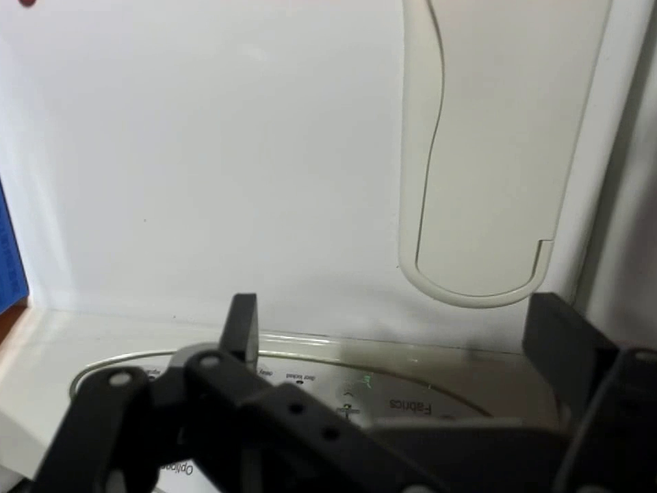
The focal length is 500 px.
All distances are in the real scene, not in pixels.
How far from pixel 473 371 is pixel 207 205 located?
0.27 metres

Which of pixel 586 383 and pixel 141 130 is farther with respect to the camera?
pixel 141 130

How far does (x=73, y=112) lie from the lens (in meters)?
0.40

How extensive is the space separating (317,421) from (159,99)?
0.36m

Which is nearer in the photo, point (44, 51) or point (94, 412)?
point (94, 412)

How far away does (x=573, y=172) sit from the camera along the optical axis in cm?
38.1

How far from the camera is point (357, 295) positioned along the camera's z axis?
44.0 centimetres

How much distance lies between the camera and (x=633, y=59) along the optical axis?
34.8cm

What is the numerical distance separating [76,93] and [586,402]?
1.326 feet

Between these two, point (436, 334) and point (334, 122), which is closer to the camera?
point (334, 122)

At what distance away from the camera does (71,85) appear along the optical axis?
387 mm

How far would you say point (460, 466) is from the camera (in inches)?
3.42

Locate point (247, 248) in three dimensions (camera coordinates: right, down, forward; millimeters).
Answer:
(-70, 2, 432)

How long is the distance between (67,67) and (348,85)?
0.721ft

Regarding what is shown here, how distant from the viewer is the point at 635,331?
410mm

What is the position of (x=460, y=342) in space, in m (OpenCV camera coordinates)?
(0.116, 0.085, 0.450)

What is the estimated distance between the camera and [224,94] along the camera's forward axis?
38.0 centimetres

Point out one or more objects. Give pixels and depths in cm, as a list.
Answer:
- lettering (410, 406): 41.3 cm
